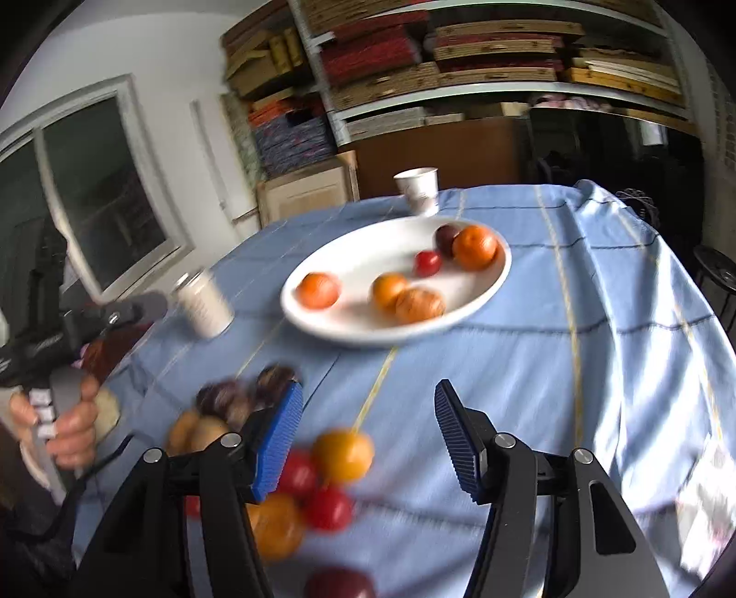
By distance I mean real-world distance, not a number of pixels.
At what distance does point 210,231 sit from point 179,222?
19.8cm

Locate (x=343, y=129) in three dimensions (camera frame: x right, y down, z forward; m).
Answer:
(-0.138, -0.950, 1.239)

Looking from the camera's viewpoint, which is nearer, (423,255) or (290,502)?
(290,502)

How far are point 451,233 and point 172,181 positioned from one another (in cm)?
149.5

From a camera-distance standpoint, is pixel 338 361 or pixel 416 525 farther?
pixel 338 361

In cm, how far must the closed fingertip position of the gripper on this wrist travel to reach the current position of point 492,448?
6.8

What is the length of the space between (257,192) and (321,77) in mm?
803

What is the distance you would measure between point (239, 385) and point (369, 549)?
17.3 cm

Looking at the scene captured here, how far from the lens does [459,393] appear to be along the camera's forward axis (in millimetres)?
197

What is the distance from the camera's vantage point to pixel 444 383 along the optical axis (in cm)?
11.0

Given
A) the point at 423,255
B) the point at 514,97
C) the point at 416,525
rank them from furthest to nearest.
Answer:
the point at 514,97, the point at 423,255, the point at 416,525

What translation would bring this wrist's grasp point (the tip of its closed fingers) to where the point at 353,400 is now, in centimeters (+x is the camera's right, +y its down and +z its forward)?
(-1.4, 3.2, 8.9)

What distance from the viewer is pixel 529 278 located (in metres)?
0.278

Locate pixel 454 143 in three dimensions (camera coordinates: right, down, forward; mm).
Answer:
(378, -763, 1063)

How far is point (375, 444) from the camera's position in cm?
18.3

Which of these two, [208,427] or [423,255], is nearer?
[208,427]

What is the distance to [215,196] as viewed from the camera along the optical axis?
1.348 meters

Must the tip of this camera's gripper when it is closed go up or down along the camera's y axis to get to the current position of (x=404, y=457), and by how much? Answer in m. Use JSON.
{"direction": "down", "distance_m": 0.058}

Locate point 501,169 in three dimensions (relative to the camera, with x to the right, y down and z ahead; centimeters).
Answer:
(58.0, -63.7, 104.3)

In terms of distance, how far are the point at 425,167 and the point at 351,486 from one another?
132.2cm

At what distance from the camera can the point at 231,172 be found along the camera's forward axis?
1391 millimetres

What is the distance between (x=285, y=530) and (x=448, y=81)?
56.33 inches

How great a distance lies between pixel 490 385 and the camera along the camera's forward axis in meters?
0.194

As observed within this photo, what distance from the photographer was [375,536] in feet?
0.421

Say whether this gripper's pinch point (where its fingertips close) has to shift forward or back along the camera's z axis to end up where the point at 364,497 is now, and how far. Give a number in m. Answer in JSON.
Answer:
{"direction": "forward", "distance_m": 0.023}

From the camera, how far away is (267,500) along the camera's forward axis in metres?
0.130

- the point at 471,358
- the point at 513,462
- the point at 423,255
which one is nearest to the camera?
the point at 513,462
